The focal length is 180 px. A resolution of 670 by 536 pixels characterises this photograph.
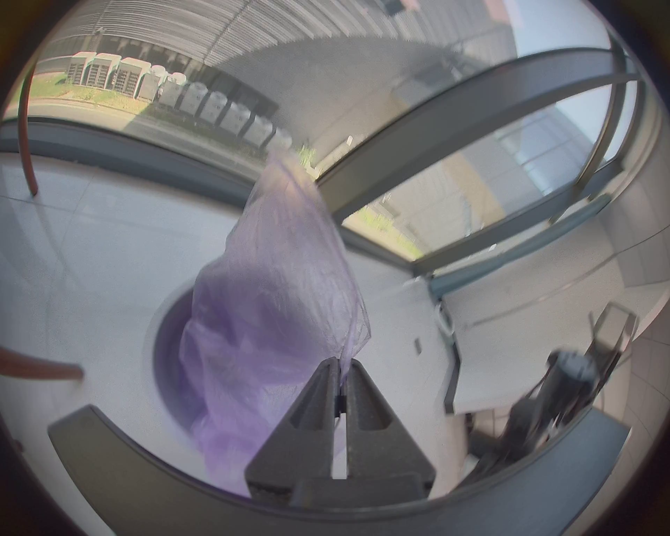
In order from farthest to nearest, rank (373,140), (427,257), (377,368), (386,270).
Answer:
(427,257)
(386,270)
(377,368)
(373,140)

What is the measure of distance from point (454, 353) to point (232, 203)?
2.85 m

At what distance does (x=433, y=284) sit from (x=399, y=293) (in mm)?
1191

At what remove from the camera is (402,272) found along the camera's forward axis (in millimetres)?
1542

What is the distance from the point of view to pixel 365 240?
1.01 metres

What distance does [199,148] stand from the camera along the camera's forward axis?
364mm

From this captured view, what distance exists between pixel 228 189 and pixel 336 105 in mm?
367

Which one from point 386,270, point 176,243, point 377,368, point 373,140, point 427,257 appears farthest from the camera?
point 427,257

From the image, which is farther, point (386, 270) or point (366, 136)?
point (386, 270)

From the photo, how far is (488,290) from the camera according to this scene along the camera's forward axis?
1.97 m

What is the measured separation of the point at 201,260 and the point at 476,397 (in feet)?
6.71

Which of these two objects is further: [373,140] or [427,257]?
[427,257]

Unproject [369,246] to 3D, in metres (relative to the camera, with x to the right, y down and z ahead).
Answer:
(0.199, -0.124, 1.029)

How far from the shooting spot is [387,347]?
2.816 feet

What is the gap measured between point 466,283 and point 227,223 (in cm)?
243.8

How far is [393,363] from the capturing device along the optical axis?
84.1 cm

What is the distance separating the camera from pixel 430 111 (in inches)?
13.60

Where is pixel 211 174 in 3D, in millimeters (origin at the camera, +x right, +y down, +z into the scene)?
(-339, -260, 409)

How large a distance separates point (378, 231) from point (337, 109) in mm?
702

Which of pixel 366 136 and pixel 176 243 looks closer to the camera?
pixel 176 243

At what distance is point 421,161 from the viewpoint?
38.1cm

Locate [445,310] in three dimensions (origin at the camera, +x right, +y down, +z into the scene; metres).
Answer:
(1.519, 0.572, 2.208)

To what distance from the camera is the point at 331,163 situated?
1.732ft
